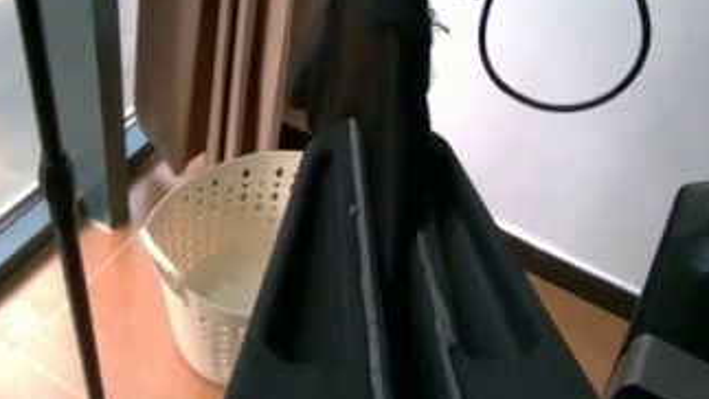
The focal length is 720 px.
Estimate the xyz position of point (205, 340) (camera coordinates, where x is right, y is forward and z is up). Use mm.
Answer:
(-274, 1293, -257)

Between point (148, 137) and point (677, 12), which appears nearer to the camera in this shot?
point (677, 12)

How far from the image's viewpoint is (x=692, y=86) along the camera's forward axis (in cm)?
134.5

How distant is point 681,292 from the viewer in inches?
23.17

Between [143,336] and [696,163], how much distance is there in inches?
46.42

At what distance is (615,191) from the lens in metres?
1.56

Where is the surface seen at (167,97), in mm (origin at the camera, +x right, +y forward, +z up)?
(-432, 1613, 235)

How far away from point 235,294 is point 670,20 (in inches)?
39.76

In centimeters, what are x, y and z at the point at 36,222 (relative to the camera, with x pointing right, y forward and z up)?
(-72.7, 159.1, -5.2)

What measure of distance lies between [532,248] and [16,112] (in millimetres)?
1224

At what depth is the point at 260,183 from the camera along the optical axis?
1488 millimetres

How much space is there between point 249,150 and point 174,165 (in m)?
0.20

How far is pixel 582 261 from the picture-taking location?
5.648 ft

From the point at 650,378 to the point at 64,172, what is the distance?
0.52m

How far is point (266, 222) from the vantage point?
1.54 metres

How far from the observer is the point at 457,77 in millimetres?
1553

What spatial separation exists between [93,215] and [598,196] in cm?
115.7

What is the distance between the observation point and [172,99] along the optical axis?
161.1cm

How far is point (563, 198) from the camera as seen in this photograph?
64.28 inches

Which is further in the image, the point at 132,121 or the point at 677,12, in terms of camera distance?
the point at 132,121
